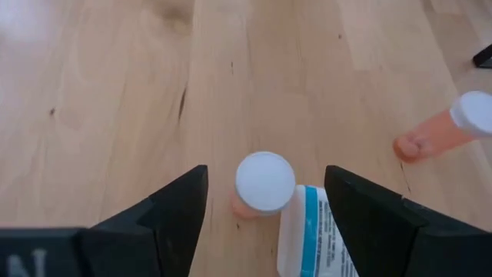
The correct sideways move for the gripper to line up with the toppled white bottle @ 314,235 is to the right.
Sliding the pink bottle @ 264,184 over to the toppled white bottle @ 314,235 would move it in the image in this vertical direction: down.
